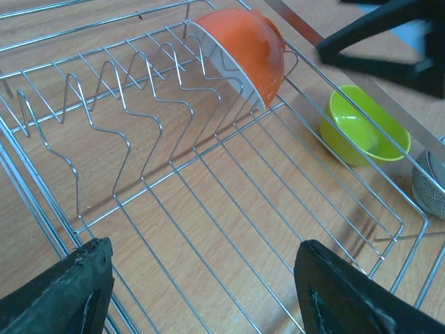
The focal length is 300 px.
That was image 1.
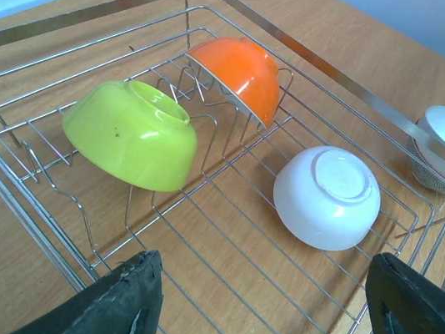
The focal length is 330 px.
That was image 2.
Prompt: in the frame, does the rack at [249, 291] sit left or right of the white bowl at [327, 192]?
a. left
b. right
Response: a. left

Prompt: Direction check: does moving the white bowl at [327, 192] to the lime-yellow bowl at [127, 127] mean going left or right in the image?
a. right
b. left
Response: b. left

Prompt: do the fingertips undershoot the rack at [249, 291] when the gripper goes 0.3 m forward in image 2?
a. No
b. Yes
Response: a. No

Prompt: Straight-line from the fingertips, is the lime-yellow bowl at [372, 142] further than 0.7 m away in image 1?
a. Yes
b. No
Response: b. No

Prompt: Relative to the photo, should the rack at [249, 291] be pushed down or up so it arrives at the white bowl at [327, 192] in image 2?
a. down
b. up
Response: b. up

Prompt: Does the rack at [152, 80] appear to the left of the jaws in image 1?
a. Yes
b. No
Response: a. Yes

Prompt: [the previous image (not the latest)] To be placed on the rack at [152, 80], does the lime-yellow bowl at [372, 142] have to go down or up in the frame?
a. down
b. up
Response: b. up

